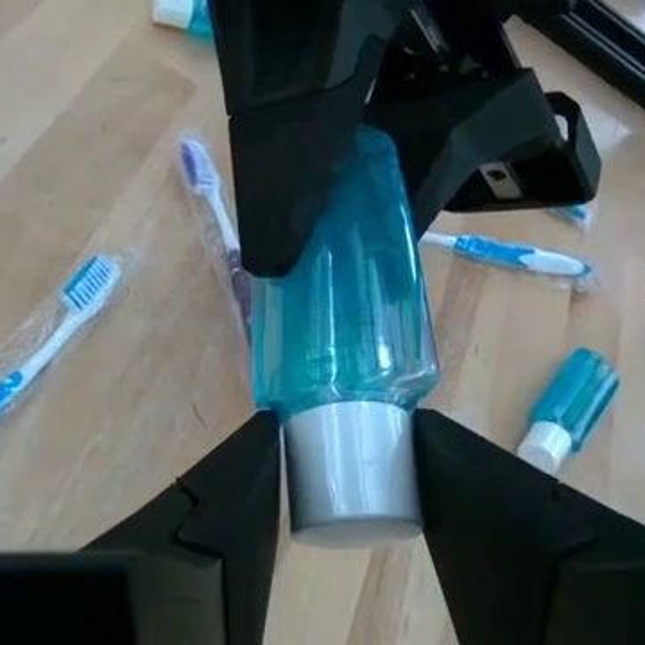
**Numbering the items starting from the image's right edge, which gets number 1, the toothbrush seen at 88,289 or the white cap seen at 350,459?**
the white cap

**Seen from the camera, in which direction would pushing the toothbrush seen at 88,289 sideways first bring it nearer to the white cap seen at 350,459: left or right?**
right

**If the robot must leave behind whichever item appears nearer the bottom of the photo, which of the white cap seen at 350,459 or the toothbrush seen at 88,289 does it take?**
the toothbrush

**Pulled directly away from the camera, would the white cap seen at 350,459 lead the way ahead of the toothbrush seen at 88,289?**
no

**A rangefinder aimed at the white cap seen at 350,459 accidentally measured the toothbrush seen at 88,289 instead. Is the resulting reading for the white cap seen at 350,459 too high or too low?**
too high

